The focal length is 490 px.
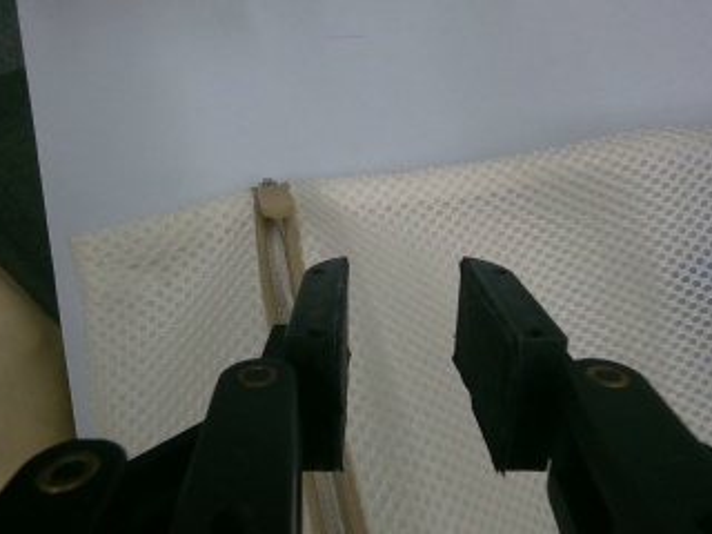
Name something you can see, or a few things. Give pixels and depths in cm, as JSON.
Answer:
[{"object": "zipper", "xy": [277, 250], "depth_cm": 16.9}]

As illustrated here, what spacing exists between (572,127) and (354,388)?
140mm

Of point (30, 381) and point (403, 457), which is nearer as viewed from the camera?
point (403, 457)

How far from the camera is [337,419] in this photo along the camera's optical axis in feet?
0.26

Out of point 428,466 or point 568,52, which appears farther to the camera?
point 568,52

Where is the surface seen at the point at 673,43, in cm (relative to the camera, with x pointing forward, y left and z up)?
(21.8, -14.6, 10.3)

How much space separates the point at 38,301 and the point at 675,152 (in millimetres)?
272

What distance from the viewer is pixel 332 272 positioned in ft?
0.32

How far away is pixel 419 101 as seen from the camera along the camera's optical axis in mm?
192

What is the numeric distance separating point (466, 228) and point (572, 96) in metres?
0.08

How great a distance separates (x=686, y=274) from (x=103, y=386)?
211 millimetres

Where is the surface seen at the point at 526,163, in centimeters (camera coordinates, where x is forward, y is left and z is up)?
(18.5, -6.6, 4.0)

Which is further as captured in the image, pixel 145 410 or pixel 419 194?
pixel 419 194

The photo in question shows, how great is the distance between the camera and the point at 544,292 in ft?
0.59

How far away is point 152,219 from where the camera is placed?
16.8cm

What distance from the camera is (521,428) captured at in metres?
0.07

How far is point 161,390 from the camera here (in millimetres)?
159

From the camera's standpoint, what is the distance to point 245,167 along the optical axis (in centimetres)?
17.7
